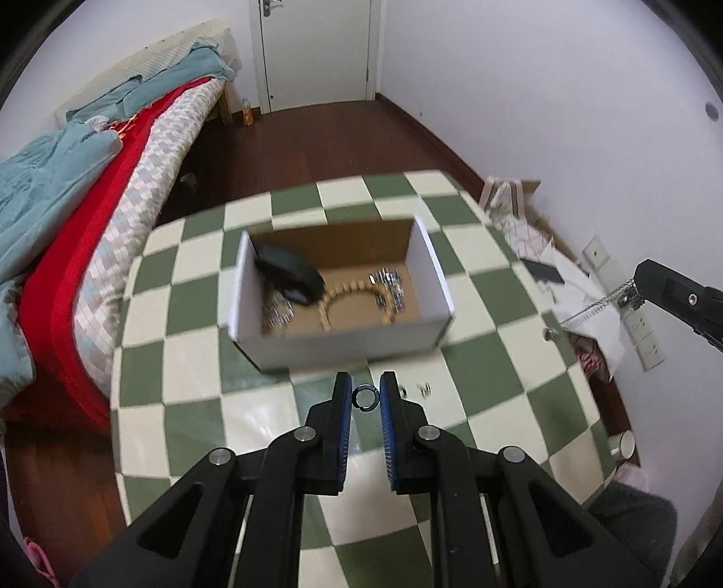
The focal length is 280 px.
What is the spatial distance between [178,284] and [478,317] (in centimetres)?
36.6

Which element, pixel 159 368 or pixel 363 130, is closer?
pixel 159 368

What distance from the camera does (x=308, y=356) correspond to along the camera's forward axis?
0.765 feet

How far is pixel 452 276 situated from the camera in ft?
1.039

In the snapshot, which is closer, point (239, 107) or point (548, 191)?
point (548, 191)

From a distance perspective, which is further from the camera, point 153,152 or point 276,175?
point 276,175

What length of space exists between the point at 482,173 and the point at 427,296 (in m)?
1.099

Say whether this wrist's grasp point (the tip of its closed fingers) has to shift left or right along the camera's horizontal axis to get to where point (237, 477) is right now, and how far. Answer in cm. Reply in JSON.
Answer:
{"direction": "left", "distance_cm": 3.4}

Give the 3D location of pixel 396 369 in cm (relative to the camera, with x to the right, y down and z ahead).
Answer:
(3.1, 5.9, 25.5)

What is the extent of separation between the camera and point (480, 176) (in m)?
1.078

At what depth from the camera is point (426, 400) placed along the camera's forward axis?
24.1cm

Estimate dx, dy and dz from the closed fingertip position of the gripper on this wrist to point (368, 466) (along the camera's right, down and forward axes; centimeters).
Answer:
(0.4, 10.1, 7.8)

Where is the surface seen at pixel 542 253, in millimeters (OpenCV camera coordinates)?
(530, -160, 691)

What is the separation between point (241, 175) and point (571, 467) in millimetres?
1526

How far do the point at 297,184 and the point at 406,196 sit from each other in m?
0.889

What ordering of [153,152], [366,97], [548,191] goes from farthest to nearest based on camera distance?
[366,97], [548,191], [153,152]

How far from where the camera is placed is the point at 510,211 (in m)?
0.738

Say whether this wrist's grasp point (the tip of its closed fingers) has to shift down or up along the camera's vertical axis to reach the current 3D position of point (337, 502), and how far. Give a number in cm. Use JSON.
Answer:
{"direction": "down", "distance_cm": 12.9}

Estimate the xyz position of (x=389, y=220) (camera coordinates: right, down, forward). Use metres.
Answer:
(0.025, -0.086, 0.267)

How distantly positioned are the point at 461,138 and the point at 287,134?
102.4cm

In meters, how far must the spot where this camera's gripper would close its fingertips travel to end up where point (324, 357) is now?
0.114

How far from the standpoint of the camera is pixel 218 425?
0.217m

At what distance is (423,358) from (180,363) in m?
0.255

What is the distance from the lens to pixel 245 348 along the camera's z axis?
20.3 cm

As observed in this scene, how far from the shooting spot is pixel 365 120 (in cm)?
156.2

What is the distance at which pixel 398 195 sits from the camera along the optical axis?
0.395 m

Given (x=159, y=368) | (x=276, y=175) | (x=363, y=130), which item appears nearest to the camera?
(x=159, y=368)
